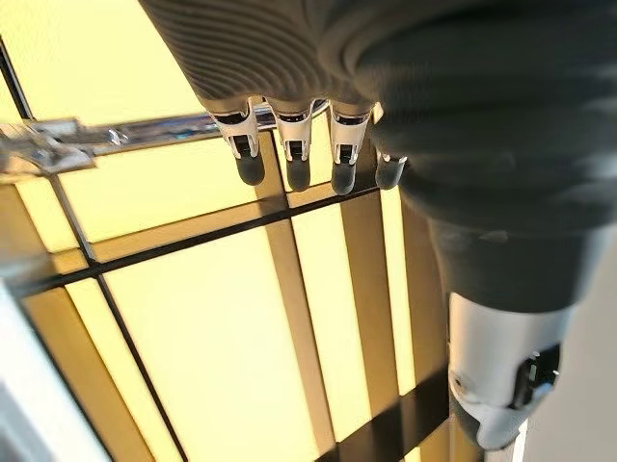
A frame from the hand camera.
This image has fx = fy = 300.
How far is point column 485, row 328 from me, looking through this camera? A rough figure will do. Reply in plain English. The depth is 7 cm.
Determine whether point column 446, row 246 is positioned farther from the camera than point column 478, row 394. No.
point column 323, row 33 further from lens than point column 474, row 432 No.
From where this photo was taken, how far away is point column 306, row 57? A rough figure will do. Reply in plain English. It's 7 cm away.
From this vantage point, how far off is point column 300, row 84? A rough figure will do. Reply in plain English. 8 cm, roughly.
